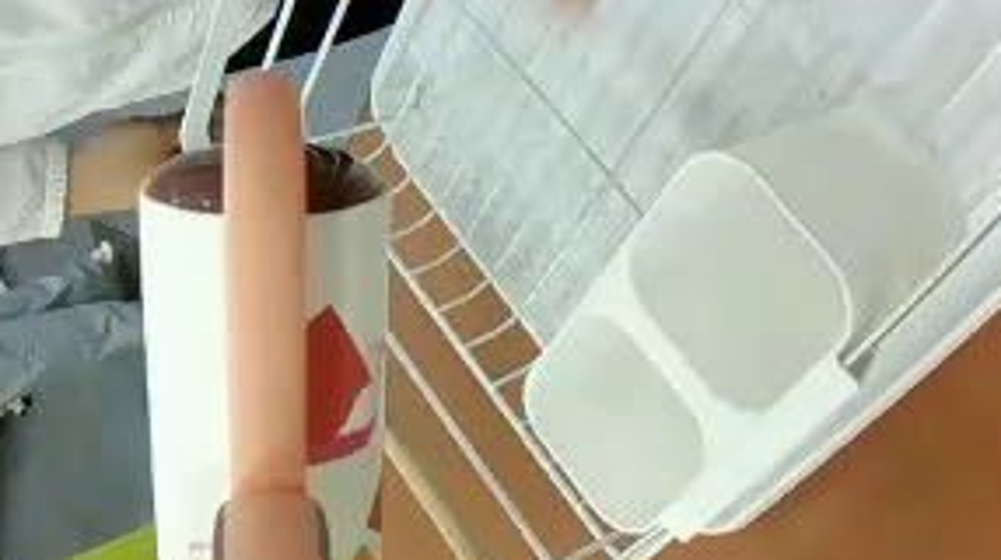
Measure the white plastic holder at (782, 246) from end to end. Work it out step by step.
Actual size ≈ 17.8 cm
Endpoints: (597, 509), (887, 122)
Size in the image = sqrt((887 - 597)^2 + (509 - 122)^2) = 484 px
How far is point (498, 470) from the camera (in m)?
0.80
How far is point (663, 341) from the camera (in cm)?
41.8
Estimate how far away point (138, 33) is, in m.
0.68
